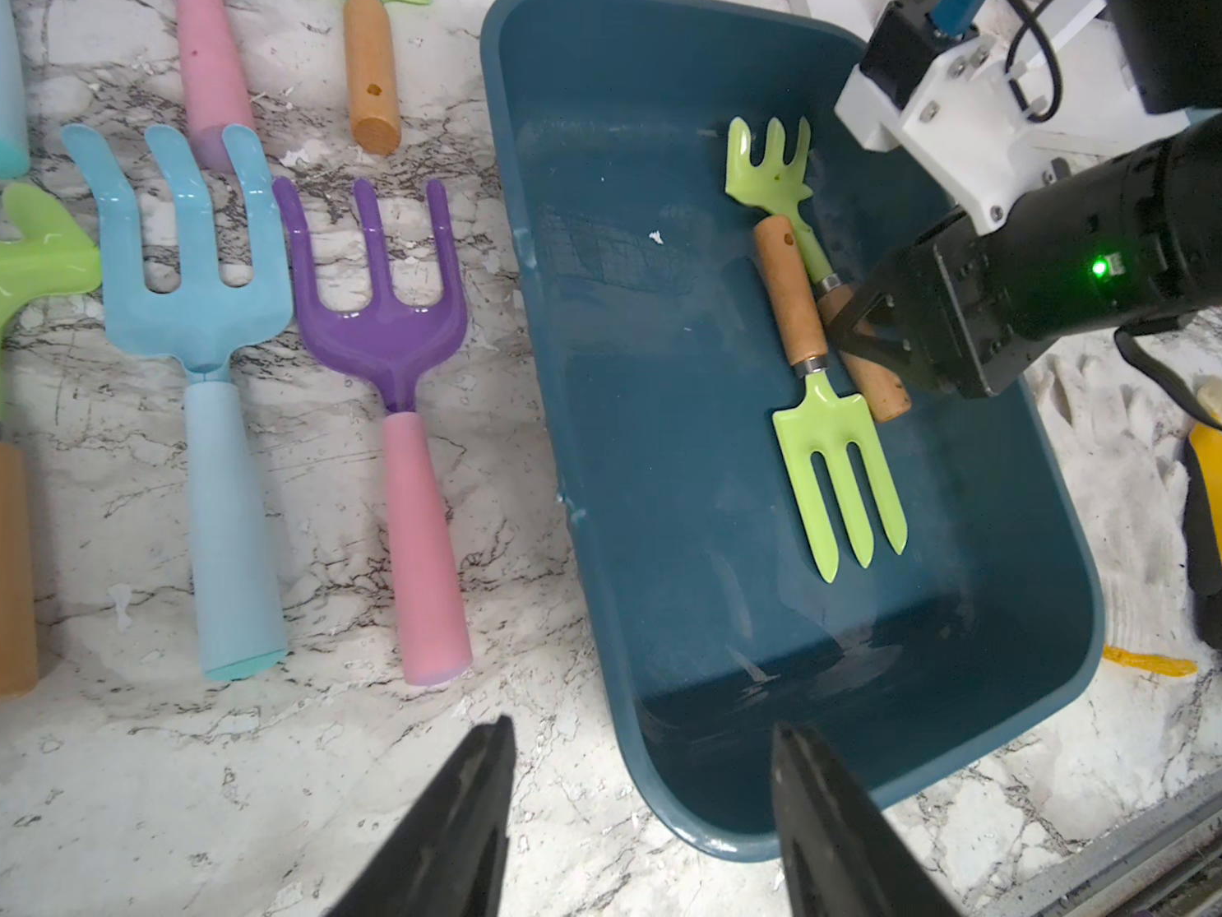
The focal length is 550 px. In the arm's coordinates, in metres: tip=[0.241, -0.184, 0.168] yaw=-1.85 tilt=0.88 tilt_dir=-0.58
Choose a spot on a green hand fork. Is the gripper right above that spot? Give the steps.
Green hand fork: pixel (832, 421)
Where the gripper would land: (516, 691)
Gap right in the image ≈ 0.164 m
Gap up in the image ≈ 0.128 m
Image right, in the arm's axes = (cos(yaw), sin(yaw)) = (cos(-1.85), sin(-1.85)) = (-0.276, -0.961)
Image up, in the arm's axes = (-sin(yaw), cos(yaw)) = (0.961, -0.276)
Move = gap right * image right + gap up * image up = 0.164 * (-0.276, -0.961) + 0.128 * (0.961, -0.276) = (0.078, -0.193) m
Goal = tip + move = (0.241, -0.184) + (0.078, -0.193) = (0.319, -0.377) m
Distance to move = sqrt(0.078^2 + (-0.193)^2) = 0.208 m
Lined up (within 0.02 m)? 0.208 >= 0.02, so no
